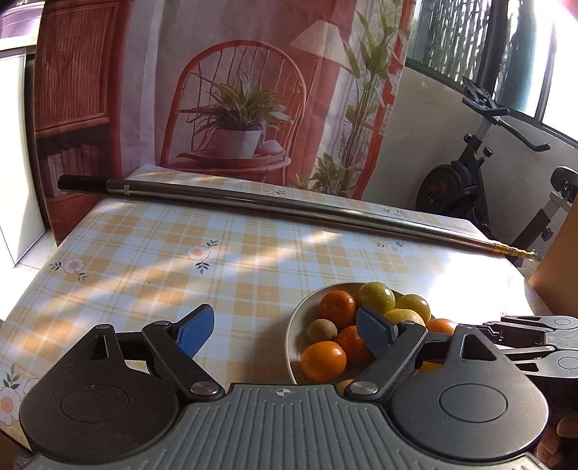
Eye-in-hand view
### At what distance from the camera does the long metal pole @ 274,209 appear?
44.2 centimetres

### What distance is pixel 507,330 from the camera at?
17.1 centimetres

### Camera distance of pixel 306,94?
72.7 centimetres

### If I'm looking through this camera, how far away is pixel 238,207?
43.6 centimetres

### Find the depth of the bowl @ 294,331.
24.2 centimetres

### Between pixel 254,342 and pixel 185,216, which is further from where the shot was taken?
Pixel 185,216

### Give me the difference in range between pixel 316,68 and pixel 111,149, the first being farther.
19.2 centimetres

